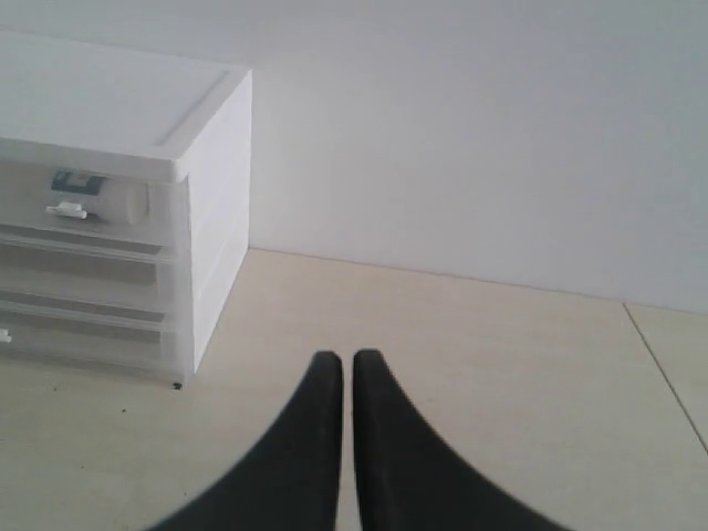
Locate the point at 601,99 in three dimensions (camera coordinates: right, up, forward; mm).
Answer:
(266, 154, 589)

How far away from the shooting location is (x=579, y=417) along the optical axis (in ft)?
1.797

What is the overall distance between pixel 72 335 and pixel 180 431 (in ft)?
0.447

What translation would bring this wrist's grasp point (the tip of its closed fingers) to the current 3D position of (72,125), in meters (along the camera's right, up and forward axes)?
(-0.213, 0.121, 0.299)

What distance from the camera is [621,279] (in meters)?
0.712

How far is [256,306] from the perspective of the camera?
63.0 cm

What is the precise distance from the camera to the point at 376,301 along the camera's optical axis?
66.7cm

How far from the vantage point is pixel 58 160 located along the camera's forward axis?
0.395 metres

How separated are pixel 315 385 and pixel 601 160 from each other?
61.5 centimetres

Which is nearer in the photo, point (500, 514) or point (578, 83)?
point (500, 514)

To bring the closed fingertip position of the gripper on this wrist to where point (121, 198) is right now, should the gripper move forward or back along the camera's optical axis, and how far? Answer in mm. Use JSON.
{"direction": "forward", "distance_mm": 306}

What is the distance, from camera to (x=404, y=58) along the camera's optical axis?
58.0cm

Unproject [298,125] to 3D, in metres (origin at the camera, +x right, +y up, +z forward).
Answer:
(-0.063, 0.136, 0.630)

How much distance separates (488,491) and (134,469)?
448 millimetres

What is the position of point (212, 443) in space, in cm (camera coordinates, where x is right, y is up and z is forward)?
(-12.0, -17.3, 47.3)

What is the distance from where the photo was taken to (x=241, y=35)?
58.1 centimetres

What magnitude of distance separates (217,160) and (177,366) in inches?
7.80

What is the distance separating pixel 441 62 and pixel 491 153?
0.397ft

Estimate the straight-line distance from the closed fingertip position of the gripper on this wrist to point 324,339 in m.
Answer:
0.486

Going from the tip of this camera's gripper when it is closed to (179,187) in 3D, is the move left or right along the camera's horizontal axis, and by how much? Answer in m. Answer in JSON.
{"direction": "left", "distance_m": 0.131}

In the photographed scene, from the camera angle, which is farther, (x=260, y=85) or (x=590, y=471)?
(x=260, y=85)

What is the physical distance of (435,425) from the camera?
20.39 inches

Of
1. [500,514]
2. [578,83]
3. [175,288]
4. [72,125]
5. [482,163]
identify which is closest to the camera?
[500,514]

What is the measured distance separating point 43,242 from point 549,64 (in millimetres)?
508

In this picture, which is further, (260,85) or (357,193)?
(357,193)

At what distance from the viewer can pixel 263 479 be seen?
7.0 centimetres

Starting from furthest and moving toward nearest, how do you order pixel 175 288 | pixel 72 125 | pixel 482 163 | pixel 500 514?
pixel 482 163, pixel 175 288, pixel 72 125, pixel 500 514
